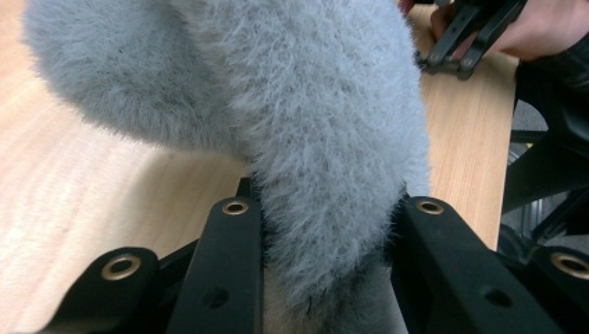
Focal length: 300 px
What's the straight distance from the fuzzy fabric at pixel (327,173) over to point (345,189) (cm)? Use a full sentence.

As the crow flies, the fuzzy fabric at pixel (327,173) to point (345,189) is 0.6 cm.

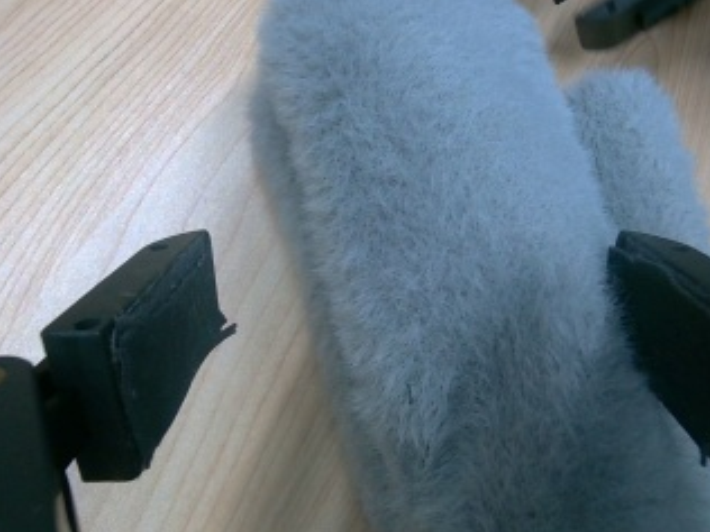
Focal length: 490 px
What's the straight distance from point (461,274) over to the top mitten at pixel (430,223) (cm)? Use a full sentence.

As the crow flies, point (461,274) to the top mitten at pixel (430,223) is 1.3 cm.

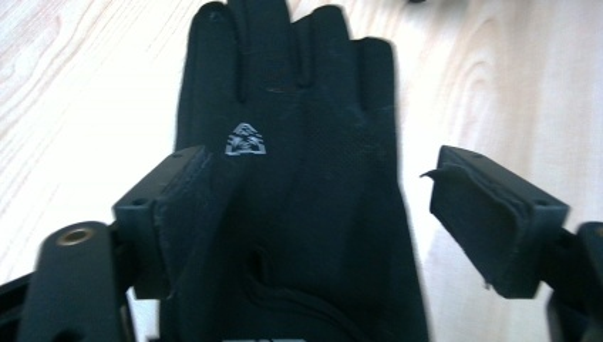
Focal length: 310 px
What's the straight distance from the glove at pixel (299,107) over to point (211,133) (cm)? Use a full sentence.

As the crow flies, the glove at pixel (299,107) to point (211,133) is 4.6 cm.

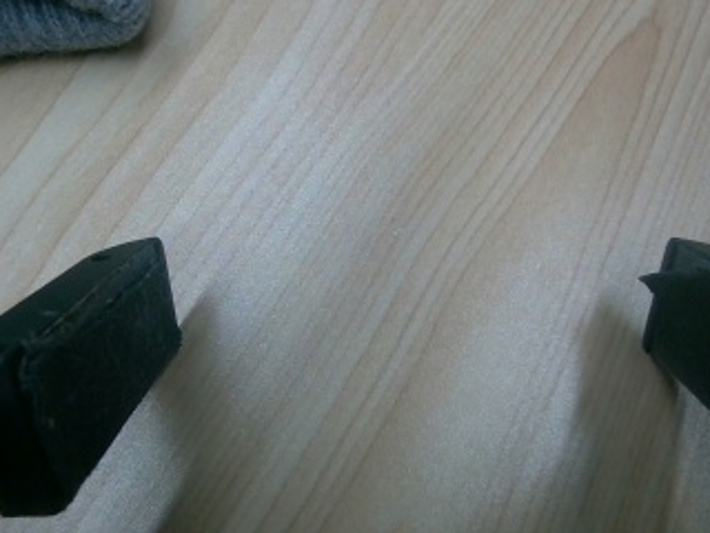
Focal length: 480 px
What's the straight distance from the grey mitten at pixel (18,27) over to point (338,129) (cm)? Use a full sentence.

As the crow flies, the grey mitten at pixel (18,27) to point (338,129) is 7.8 cm.

